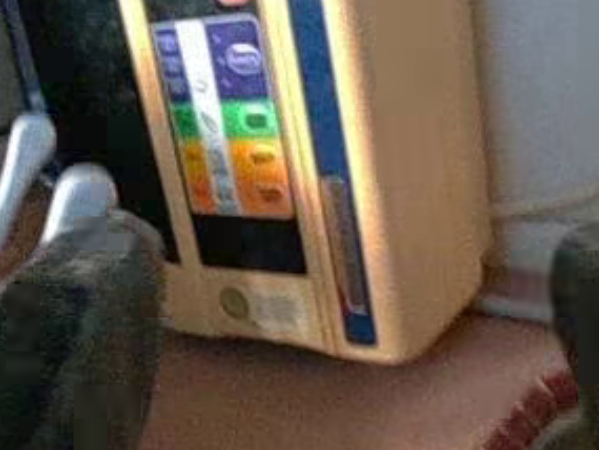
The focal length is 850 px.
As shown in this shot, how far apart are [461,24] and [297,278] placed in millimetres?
166

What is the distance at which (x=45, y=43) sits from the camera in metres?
0.479

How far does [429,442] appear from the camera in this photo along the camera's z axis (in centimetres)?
39.0

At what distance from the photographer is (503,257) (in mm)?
537

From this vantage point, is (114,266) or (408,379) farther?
(408,379)

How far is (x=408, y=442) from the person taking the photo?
39.3 cm

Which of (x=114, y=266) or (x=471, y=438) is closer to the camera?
(x=114, y=266)

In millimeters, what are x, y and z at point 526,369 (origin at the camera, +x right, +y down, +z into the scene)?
(116, 73, 433)

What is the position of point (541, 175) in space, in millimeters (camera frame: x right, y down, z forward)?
(145, -30, 508)

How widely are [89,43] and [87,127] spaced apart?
50 millimetres

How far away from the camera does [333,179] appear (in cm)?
39.3

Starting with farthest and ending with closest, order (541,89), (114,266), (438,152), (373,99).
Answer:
(541,89) > (438,152) > (373,99) > (114,266)

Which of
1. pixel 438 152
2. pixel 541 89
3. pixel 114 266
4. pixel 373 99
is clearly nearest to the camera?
pixel 114 266

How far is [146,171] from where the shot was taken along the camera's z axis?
18.11 inches

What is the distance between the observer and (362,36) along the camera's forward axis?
365 millimetres

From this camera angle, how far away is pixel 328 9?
36.1 centimetres

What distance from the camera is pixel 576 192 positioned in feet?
1.623

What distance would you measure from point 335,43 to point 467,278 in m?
0.164

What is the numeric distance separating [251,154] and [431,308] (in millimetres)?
119

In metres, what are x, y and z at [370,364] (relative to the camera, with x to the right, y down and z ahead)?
(0.038, 0.075, 0.458)

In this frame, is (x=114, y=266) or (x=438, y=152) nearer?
(x=114, y=266)

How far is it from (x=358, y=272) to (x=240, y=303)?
0.079 m
